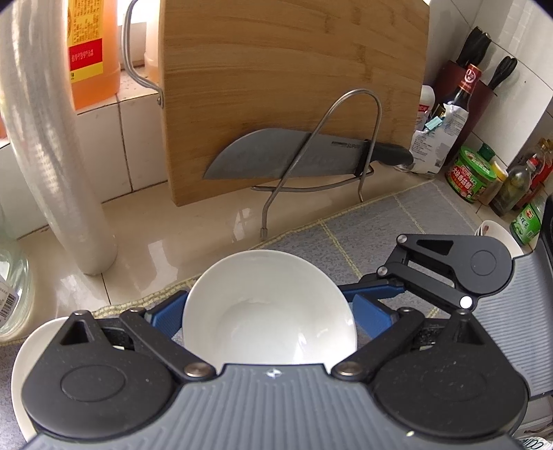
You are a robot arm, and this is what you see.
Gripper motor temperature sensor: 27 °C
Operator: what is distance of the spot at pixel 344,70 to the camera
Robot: ~20.2 centimeters
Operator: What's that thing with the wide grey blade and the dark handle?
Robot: A large knife
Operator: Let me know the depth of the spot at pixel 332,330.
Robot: ~15.7 centimeters
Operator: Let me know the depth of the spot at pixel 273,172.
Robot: ~21.8 centimeters
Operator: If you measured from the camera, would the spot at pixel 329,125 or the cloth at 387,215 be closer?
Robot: the spot at pixel 329,125
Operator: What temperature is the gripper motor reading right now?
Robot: 27 °C
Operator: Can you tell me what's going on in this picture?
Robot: A black and grey robot gripper is in front of a white cylindrical object on a counter, with a large knife in a wire rack by a wooden board and bottles and cans in the background.
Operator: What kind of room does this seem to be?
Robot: A kitchen
